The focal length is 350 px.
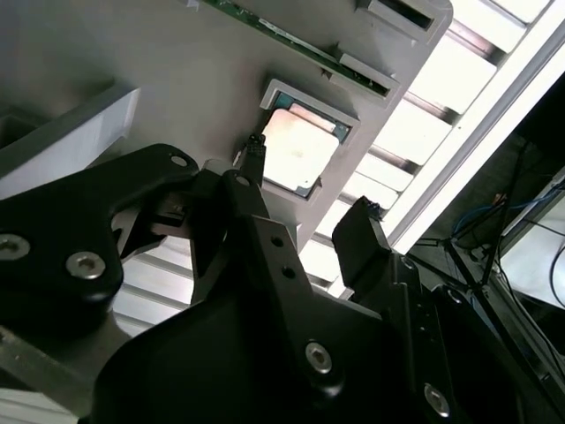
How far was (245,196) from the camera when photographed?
10.5 cm

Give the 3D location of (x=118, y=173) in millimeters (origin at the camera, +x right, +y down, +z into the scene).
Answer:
(-42, -10, 91)

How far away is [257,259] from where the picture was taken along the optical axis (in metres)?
0.081

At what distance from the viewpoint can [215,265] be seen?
0.318 feet

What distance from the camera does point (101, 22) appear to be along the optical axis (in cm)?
18.6

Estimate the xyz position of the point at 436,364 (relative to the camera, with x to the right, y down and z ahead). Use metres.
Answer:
(0.034, 0.034, 0.076)

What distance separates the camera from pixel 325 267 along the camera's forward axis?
0.287 meters

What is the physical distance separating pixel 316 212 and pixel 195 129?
0.326 feet

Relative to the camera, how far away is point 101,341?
0.204 ft

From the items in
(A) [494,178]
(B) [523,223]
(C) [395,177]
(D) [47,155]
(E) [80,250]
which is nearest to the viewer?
(E) [80,250]

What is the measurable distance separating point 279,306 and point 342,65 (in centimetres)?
14.6

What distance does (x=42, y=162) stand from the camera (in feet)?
0.426

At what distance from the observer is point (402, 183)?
24.5 centimetres

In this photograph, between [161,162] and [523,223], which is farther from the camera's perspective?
[523,223]

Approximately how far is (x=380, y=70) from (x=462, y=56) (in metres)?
0.049

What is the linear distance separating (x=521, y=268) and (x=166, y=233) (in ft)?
4.684

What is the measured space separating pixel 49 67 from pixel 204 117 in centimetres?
9.1

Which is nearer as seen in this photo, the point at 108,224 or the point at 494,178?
the point at 108,224

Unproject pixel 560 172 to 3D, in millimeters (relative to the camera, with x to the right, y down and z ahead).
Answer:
(722, -97, 895)

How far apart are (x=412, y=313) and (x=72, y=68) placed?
0.713 ft

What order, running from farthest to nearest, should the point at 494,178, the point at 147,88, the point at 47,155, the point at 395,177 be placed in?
the point at 494,178 > the point at 395,177 > the point at 147,88 > the point at 47,155

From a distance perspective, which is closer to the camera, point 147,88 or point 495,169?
point 147,88

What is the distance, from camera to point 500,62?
20.2 centimetres
